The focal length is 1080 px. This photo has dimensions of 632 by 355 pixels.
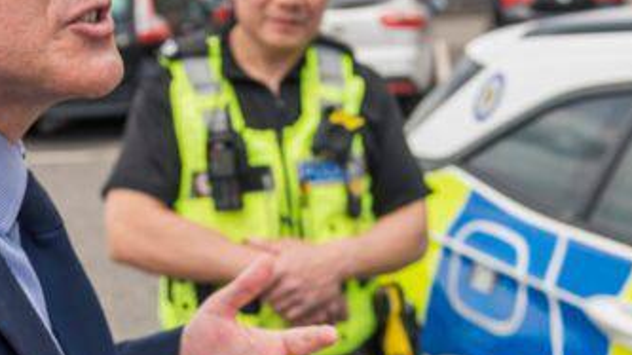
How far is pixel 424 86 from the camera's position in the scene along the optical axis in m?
10.8

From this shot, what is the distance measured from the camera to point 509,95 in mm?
2852

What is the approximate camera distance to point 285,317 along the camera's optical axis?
2.22m

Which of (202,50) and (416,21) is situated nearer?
(202,50)

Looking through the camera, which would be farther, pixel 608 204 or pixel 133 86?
pixel 133 86

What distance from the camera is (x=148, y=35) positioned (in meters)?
9.96

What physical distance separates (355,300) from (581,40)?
90 cm

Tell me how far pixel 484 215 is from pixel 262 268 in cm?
131

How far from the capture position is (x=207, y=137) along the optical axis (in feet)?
7.73

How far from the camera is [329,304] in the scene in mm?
2230

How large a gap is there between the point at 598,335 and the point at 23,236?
55.5 inches

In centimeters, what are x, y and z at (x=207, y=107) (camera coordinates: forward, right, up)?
(238, -24, 16)

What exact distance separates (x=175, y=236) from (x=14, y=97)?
1090 millimetres

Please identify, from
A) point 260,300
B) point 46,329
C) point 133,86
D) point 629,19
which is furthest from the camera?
point 133,86

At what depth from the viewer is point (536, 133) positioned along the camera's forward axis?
2747 mm

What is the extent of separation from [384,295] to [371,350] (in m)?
0.12

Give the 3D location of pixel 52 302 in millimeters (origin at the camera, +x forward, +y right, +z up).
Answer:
(1270, -315, -151)

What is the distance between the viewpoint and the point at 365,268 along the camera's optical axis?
2.31 metres

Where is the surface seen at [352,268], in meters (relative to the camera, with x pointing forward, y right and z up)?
(2.28, 0.07, -0.19)

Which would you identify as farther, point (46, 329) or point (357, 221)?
point (357, 221)

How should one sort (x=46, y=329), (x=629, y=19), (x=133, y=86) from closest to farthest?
(x=46, y=329), (x=629, y=19), (x=133, y=86)

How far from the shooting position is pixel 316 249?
2.23m

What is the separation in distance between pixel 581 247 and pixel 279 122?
2.33ft
